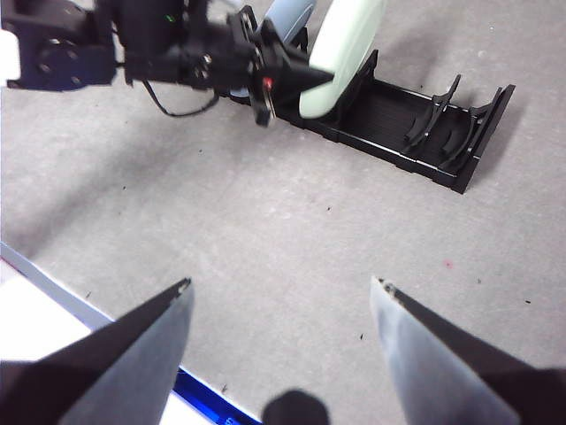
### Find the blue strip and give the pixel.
x=203, y=397

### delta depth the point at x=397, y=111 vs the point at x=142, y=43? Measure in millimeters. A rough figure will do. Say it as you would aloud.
Two hundred nineteen millimetres

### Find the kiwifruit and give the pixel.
No kiwifruit in this image

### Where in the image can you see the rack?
x=424, y=134

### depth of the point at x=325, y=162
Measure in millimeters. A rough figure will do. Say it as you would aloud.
Five hundred fifty-seven millimetres

